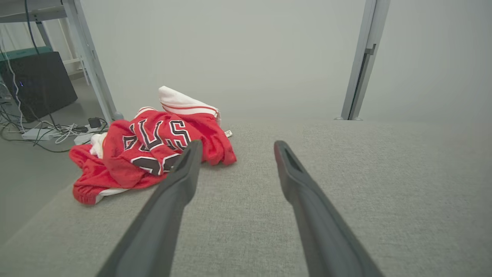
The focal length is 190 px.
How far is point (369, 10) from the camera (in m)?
0.552
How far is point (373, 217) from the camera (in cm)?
20.5
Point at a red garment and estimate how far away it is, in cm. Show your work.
Position in the image: (146, 142)
Edge pixels: (80, 167), (218, 126)
Size in the image = √((218 − 80)² + (167 − 126)²) = 144 px
Physical size ≈ 20.2 cm
Distance from the camera = focal length × physical size ÷ size in the image = 190 × 20.2 ÷ 144 = 26.7 cm
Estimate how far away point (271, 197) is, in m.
0.237
